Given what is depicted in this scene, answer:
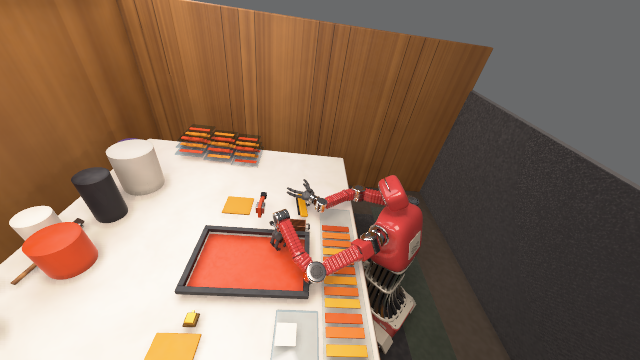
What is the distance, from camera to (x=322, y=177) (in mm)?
2000

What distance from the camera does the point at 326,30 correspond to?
210.4 cm

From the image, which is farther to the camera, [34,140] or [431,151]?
[431,151]

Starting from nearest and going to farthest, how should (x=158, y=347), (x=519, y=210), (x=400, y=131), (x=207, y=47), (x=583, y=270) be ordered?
(x=158, y=347), (x=583, y=270), (x=519, y=210), (x=207, y=47), (x=400, y=131)

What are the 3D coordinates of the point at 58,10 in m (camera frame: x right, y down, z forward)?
(-1.684, -1.092, 1.515)

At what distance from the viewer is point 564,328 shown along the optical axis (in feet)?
4.736

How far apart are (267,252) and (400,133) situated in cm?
209.4

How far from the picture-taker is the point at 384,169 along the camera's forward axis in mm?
3051

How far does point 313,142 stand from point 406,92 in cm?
113.6

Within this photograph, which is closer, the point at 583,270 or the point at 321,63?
the point at 583,270

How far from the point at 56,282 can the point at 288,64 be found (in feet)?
7.151

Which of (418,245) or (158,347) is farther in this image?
(418,245)

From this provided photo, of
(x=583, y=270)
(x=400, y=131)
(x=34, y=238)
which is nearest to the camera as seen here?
(x=34, y=238)

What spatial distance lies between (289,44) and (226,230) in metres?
1.751

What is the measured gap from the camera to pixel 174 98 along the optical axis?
244.3cm

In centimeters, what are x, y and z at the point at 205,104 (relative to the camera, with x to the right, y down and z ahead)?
(-121.1, -79.8, 248.8)

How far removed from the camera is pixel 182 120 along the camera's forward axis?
2.591 m

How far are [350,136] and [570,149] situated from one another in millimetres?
1790

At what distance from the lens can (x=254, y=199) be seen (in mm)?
1686

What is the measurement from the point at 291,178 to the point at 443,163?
1.923m

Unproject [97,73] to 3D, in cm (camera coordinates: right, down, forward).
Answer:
(-173.8, -83.2, 183.8)

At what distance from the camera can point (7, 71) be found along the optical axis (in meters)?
1.286

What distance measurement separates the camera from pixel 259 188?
5.860 ft
